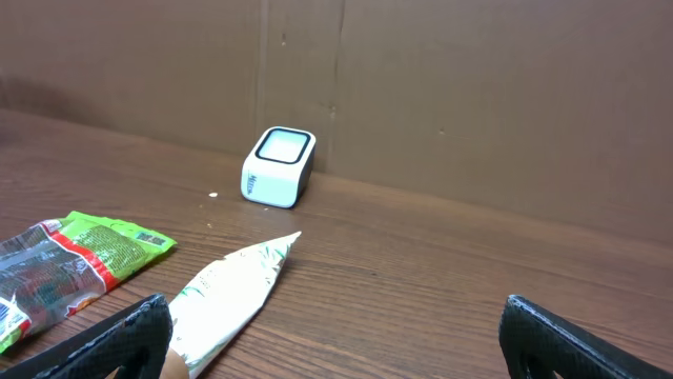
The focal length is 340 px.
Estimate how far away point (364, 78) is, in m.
0.588
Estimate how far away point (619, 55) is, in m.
0.490
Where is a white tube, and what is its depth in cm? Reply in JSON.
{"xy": [221, 299], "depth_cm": 29.5}
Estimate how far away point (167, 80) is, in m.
0.682
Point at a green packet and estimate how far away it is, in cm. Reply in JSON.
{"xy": [66, 261], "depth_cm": 31.7}
